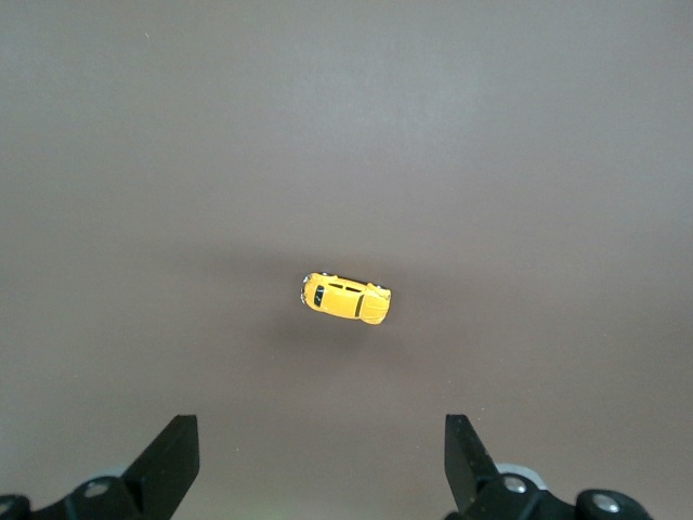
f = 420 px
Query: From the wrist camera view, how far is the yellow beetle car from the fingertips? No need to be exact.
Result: 333 millimetres
